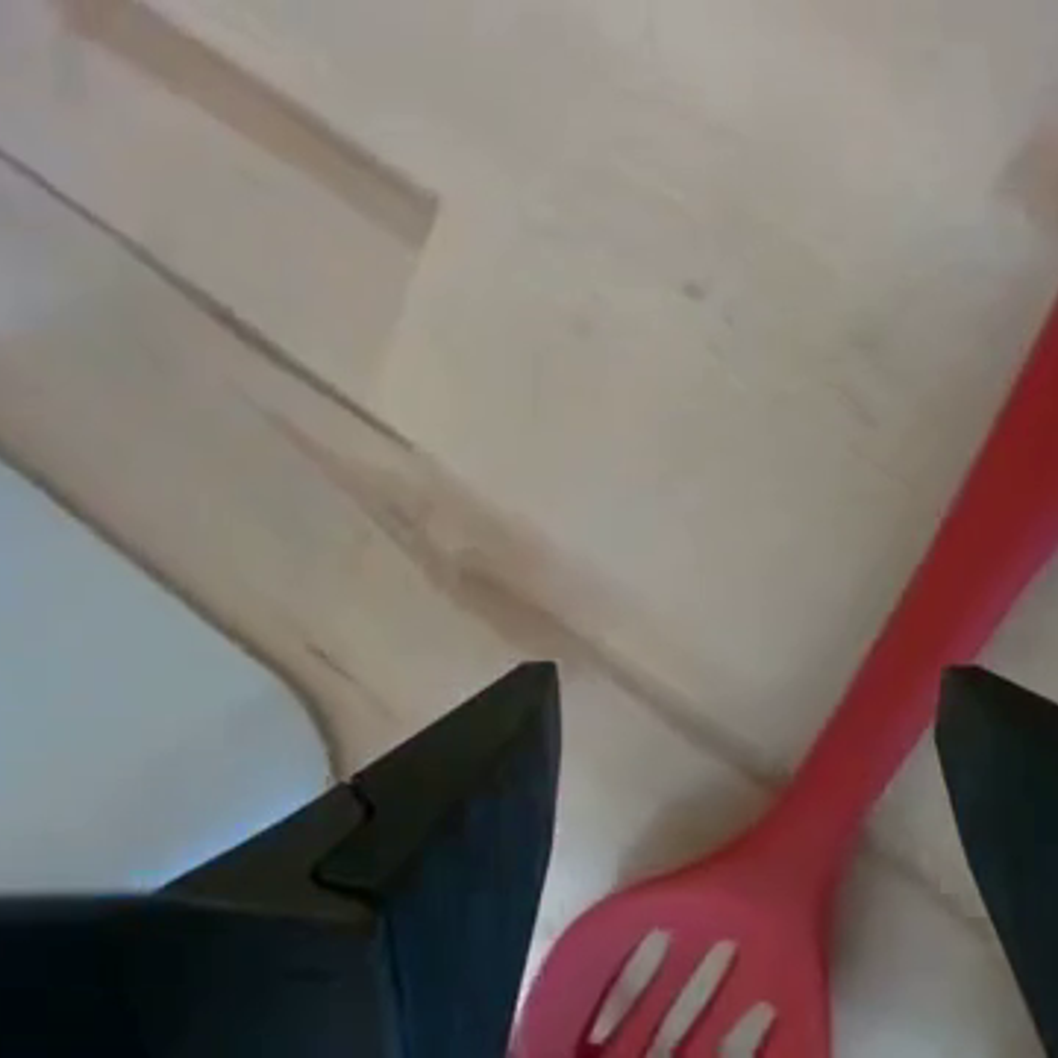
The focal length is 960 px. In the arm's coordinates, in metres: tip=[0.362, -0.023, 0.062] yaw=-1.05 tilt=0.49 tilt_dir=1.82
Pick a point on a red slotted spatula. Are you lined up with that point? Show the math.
Red slotted spatula: pixel (1056, 501)
Where the gripper would land: (877, 592)
Offset right in the picture: about 0.026 m
Offset up in the picture: about 0.017 m
Picture right, in the arm's axes = (cos(yaw), sin(yaw)) = (cos(-1.05), sin(-1.05)) = (0.498, -0.867)
Picture up, in the arm's axes = (-sin(yaw), cos(yaw)) = (0.867, 0.498)
Move = offset right * picture right + offset up * picture up = 0.026 * (0.498, -0.867) + 0.017 * (0.867, 0.498) = (0.028, -0.014) m
New position = tip + move = (0.362, -0.023) + (0.028, -0.014) = (0.390, -0.037) m
Length of the move = sqrt(0.028^2 + (-0.014)^2) = 0.031 m
Lined up (within 0.02 m)? 0.031 >= 0.02, so no
